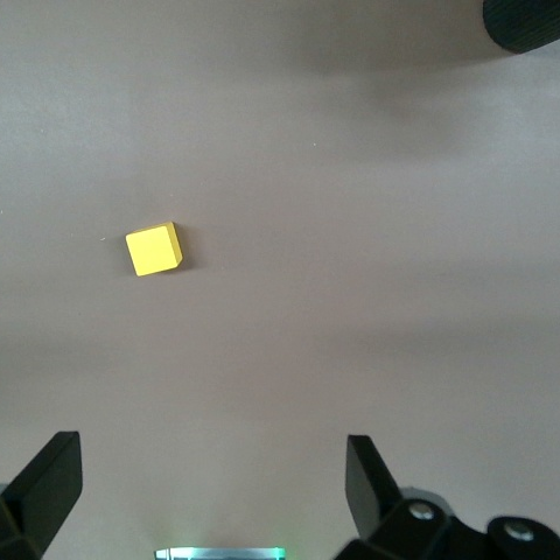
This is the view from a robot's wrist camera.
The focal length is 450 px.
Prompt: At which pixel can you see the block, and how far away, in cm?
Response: [154, 250], 51.4 cm

